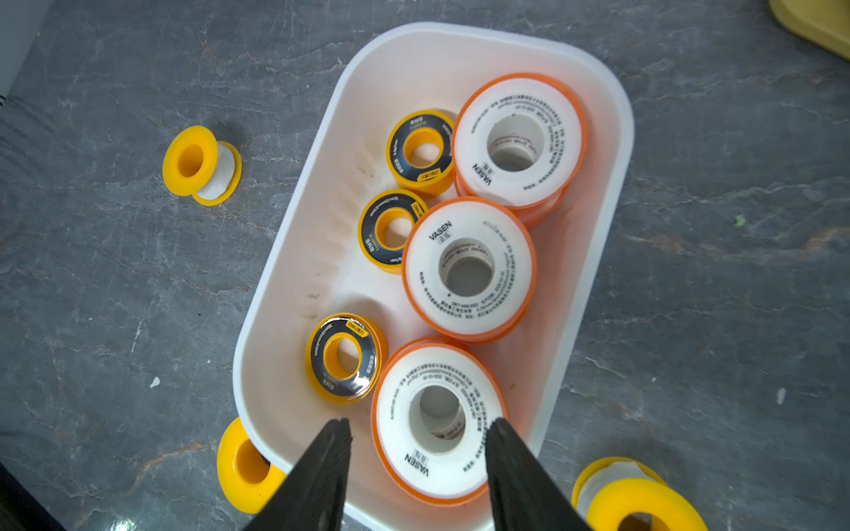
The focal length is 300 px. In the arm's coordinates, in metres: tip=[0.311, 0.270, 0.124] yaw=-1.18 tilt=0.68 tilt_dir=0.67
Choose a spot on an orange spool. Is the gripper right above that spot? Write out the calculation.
Orange spool: at (436, 421)
Going straight down, the gripper lands at: (443, 391)
Offset right in the image ≈ -0.006 m
Offset up in the image ≈ -0.018 m
Image right, in the arm's axes = (cos(yaw), sin(yaw)) = (cos(-1.18), sin(-1.18)) = (0.381, -0.925)
Image up, in the arm's axes = (-sin(yaw), cos(yaw)) = (0.925, 0.381)
Move = offset right × image right + offset up × image up = -0.006 × (0.381, -0.925) + (-0.018) × (0.925, 0.381) = (-0.019, -0.001) m
New position = tip + move = (0.311, 0.270) + (-0.019, -0.001) = (0.292, 0.269) m
Distance to move = √((-0.019)² + (-0.001)²) = 0.019 m
Lined up (within 0.02 m)? 0.019 < 0.02, so yes
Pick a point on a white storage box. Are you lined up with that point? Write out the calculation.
White storage box: at (413, 74)
Going straight down, the gripper lands at: (443, 391)
Offset right in the image ≈ -0.019 m
Offset up in the image ≈ 0.181 m
Image right, in the arm's axes = (cos(yaw), sin(yaw)) = (cos(-1.18), sin(-1.18)) = (0.381, -0.925)
Image up, in the arm's axes = (-sin(yaw), cos(yaw)) = (0.925, 0.381)
Move = offset right × image right + offset up × image up = -0.019 × (0.381, -0.925) + 0.181 × (0.925, 0.381) = (0.160, 0.087) m
New position = tip + move = (0.311, 0.270) + (0.160, 0.087) = (0.471, 0.357) m
Distance to move = √(0.160² + 0.087²) = 0.182 m
Lined up (within 0.02 m)? 0.182 ≥ 0.02, so no
